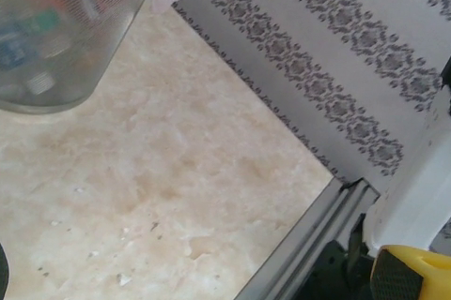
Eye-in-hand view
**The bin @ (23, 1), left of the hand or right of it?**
left

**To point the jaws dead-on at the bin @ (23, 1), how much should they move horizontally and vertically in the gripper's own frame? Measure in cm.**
15.3 left and 2.7 up

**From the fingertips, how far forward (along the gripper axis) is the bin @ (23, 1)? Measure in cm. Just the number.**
28.6

